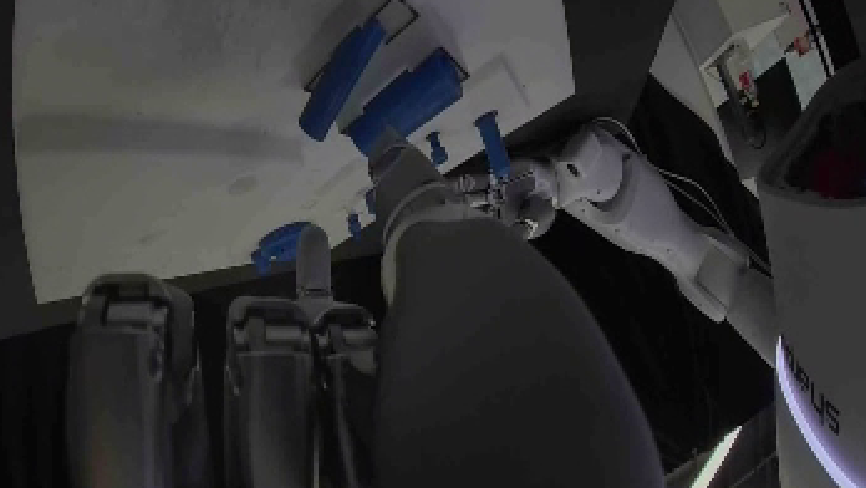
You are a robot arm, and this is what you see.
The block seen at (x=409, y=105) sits 150 mm from the camera.
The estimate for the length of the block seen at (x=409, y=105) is 60 mm.
